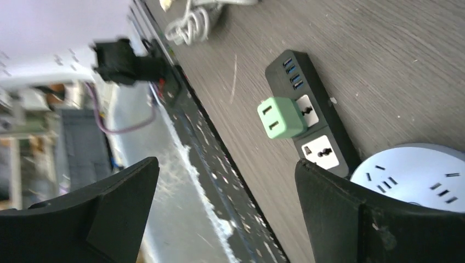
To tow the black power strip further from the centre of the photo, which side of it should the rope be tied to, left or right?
right
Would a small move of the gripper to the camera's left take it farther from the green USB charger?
yes
